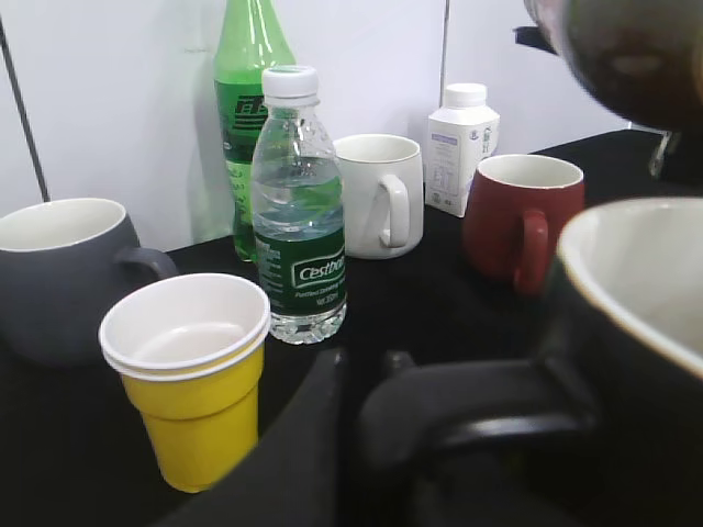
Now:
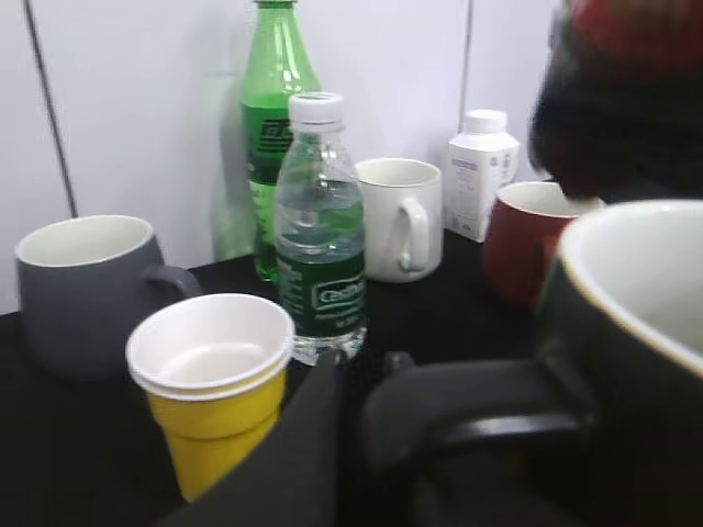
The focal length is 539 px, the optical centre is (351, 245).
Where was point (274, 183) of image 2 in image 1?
[249, 161]
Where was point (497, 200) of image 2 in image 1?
[477, 174]
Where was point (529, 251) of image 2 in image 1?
[510, 225]
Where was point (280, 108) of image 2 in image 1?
[254, 83]
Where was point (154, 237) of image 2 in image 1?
[128, 219]
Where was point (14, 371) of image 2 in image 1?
out of view
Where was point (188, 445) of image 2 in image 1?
[166, 426]
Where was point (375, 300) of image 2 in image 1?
[355, 277]
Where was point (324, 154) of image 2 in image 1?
[300, 129]
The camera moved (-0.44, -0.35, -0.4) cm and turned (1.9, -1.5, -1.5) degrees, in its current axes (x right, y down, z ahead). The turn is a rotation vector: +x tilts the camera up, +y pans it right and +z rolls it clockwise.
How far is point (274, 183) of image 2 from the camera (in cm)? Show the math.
Same point in image 1: (249, 161)
Lens distortion: small
With the camera's turn undone = (249, 161) rotated by (-1.9, 1.5, 1.5) degrees = (266, 177)
Shift in x = 266 - 274 = -8 px, too small to triangulate
Estimated depth ≈ 41.6 cm
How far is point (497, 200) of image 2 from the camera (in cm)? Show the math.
Same point in image 1: (477, 174)
Lens distortion: small
With the camera's turn undone = (477, 174) rotated by (-1.9, 1.5, 1.5) degrees = (493, 195)
Shift in y = 195 - 200 = -5 px, too small to triangulate
Estimated depth ≈ 43.2 cm
